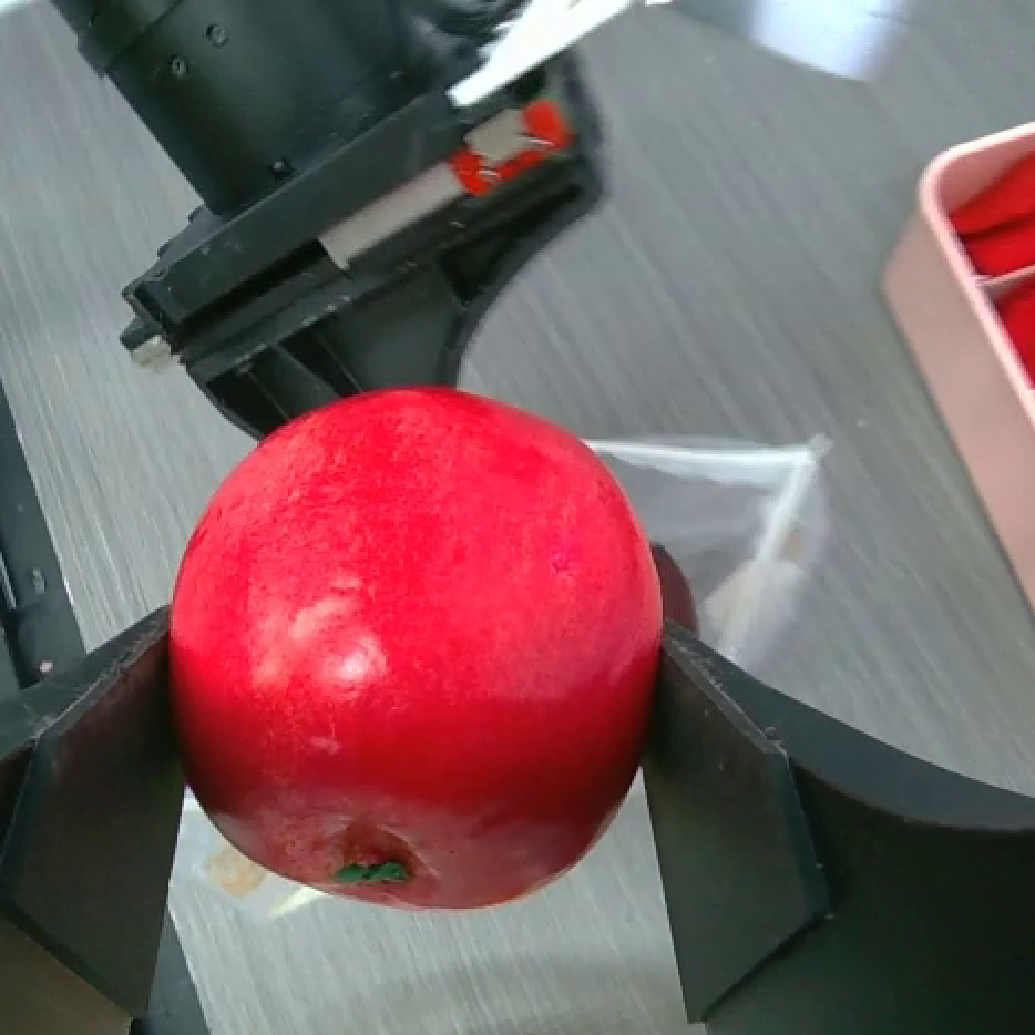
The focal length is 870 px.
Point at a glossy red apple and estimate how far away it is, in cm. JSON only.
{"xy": [417, 599], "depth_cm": 10.4}
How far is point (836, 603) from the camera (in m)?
0.439
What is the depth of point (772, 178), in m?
0.501
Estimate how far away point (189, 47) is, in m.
0.150
